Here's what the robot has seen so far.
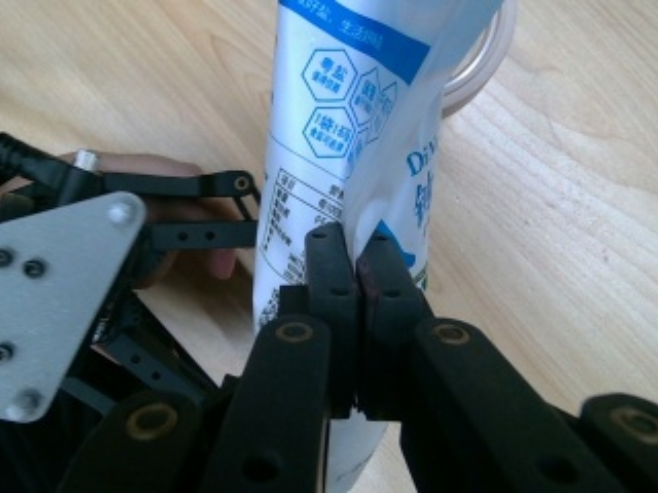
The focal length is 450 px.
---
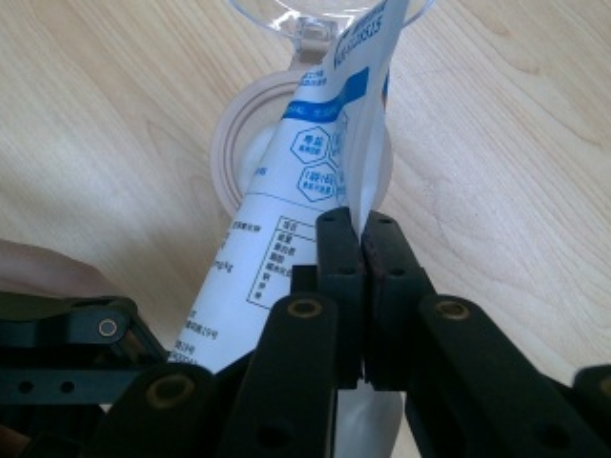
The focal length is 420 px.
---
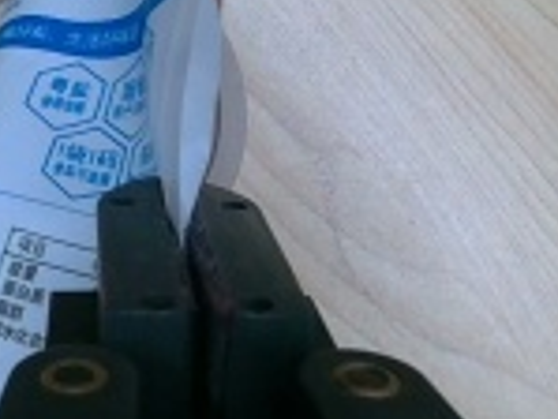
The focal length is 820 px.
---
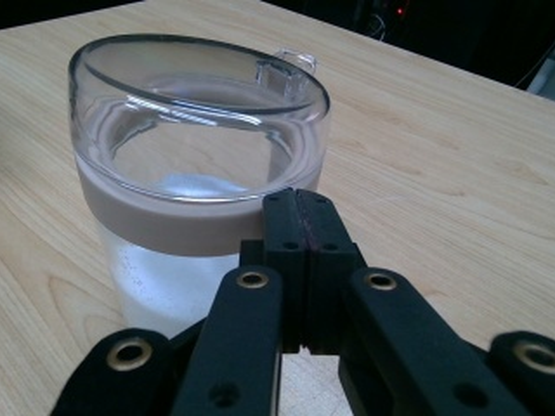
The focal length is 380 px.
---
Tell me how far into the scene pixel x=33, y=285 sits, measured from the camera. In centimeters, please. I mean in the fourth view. 17.5
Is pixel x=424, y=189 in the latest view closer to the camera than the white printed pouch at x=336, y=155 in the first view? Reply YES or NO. NO.
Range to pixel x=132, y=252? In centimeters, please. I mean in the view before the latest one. 9.1
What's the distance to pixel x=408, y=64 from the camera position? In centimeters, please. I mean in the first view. 9.6
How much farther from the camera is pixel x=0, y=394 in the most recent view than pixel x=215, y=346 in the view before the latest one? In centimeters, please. 5.8
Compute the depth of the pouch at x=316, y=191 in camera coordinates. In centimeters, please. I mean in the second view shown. 13.4
